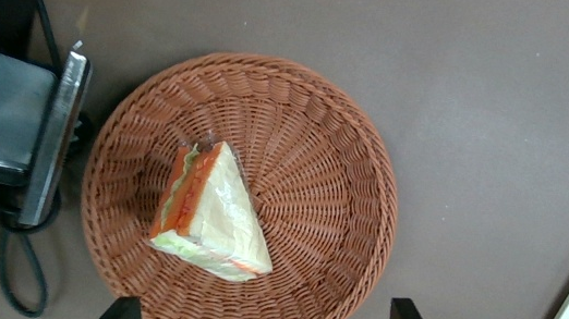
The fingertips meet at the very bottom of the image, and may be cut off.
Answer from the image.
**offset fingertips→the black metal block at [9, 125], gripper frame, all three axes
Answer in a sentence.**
Along the gripper's own axes, the black metal block at [9, 125] is offset from the fingertips by 0.246 m to the left, 0.055 m up and 0.224 m forward.

